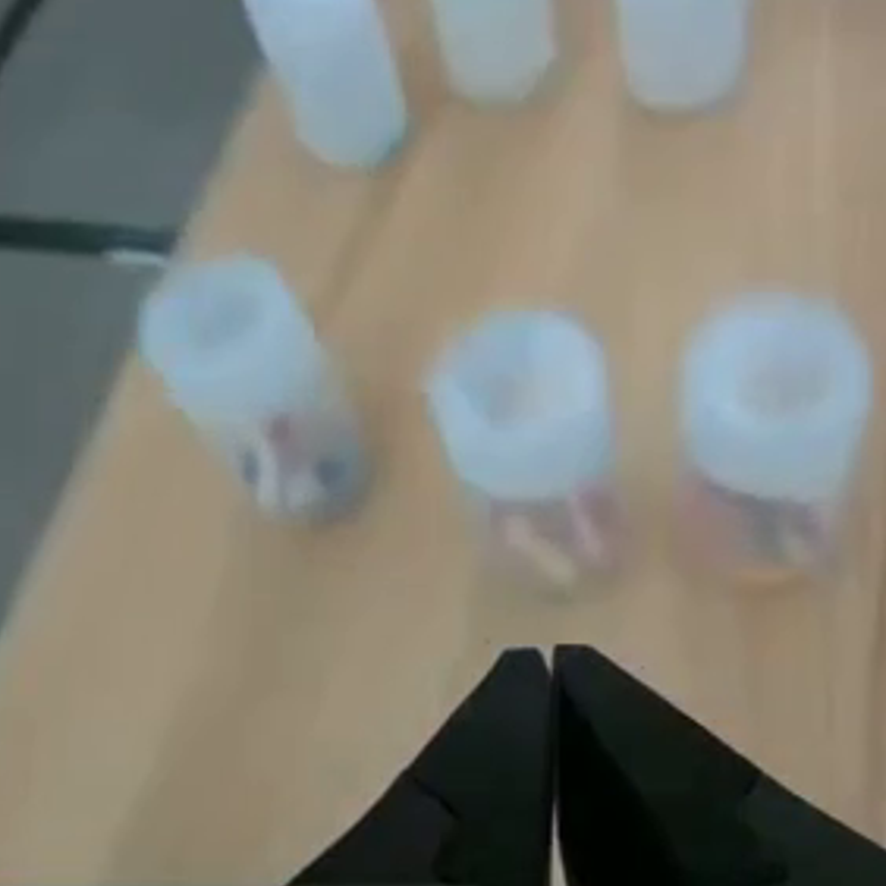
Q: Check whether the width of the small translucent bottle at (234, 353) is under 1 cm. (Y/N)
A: N
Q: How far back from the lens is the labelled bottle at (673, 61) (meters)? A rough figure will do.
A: Close to 0.26 m.
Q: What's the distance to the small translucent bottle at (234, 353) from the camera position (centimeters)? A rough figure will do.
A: Roughly 19 cm.
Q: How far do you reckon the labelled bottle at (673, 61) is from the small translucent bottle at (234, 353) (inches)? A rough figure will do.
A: My estimate is 6 in.
